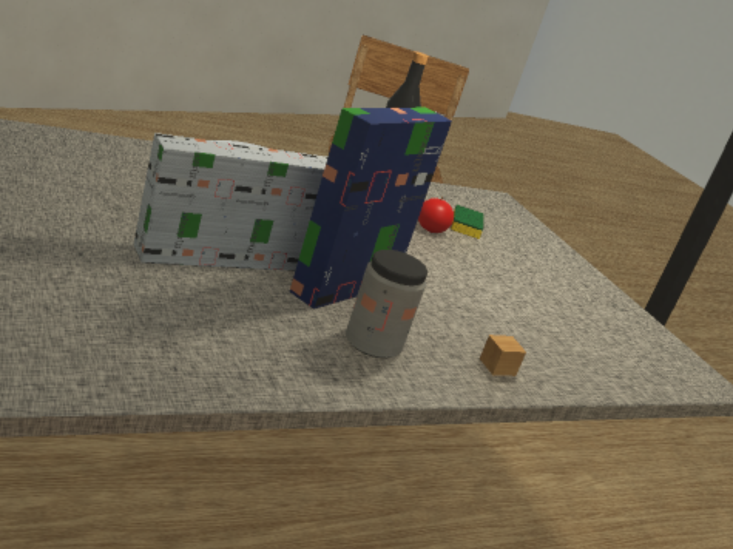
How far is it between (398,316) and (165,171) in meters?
0.385

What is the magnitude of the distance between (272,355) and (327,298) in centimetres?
18.9

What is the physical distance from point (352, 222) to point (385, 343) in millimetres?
188

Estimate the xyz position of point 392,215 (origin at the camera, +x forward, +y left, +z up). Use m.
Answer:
(1.327, -0.041, 0.093)

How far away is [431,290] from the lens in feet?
4.834

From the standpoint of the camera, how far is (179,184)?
1.226 m

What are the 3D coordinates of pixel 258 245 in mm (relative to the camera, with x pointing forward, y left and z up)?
(1332, 168, 44)

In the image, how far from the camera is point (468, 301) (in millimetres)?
1478

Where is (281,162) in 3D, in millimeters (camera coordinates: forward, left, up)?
(1278, 126, 167)

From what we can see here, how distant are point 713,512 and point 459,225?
1447 mm

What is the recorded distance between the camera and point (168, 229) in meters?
1.254

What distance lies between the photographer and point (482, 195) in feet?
6.731

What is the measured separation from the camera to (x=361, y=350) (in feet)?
3.961

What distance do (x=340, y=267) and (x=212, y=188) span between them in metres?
0.220

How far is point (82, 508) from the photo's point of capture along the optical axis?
6.129 feet

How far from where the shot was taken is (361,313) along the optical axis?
119.5cm

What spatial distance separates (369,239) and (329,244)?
0.087 m

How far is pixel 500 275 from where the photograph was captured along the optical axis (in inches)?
64.18
